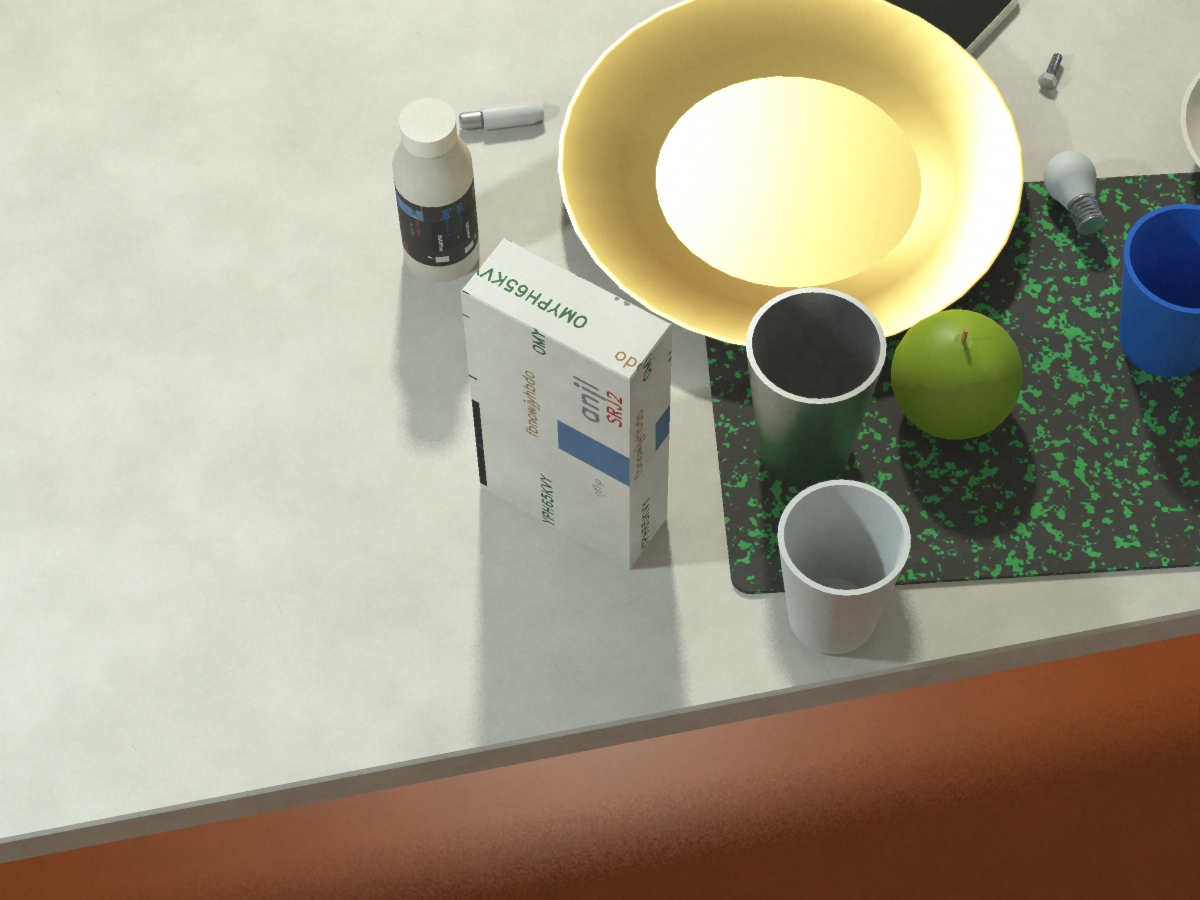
Query: Compute the depth of the plug at x=503, y=116 in camera coordinates.
Result: approximately 1.43 metres
Query: Not the pixel distance, the real one: how far is the plug at x=503, y=116 from the bottle at x=435, y=193?
Result: approximately 0.13 metres
Query: So how far away from us is the cup at x=841, y=556 in this picture?
Result: approximately 1.26 metres
